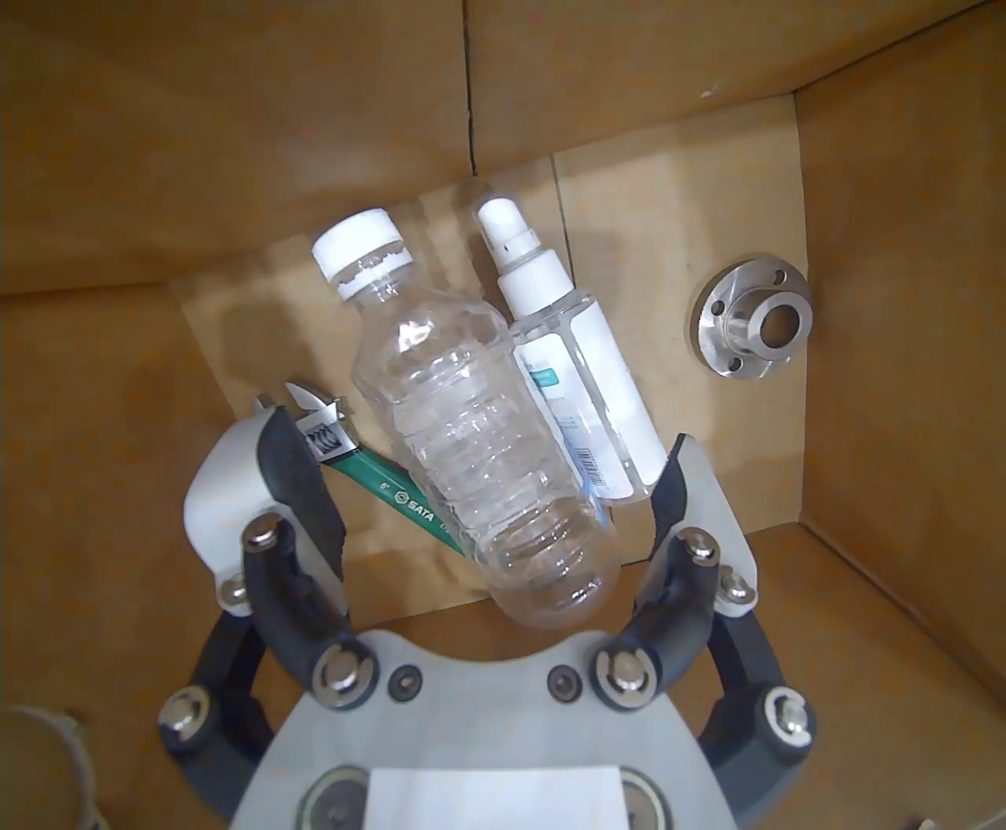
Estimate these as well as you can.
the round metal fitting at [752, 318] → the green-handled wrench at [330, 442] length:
8 inches
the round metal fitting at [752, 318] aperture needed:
2 inches
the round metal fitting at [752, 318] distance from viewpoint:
6 inches
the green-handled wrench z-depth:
7 inches
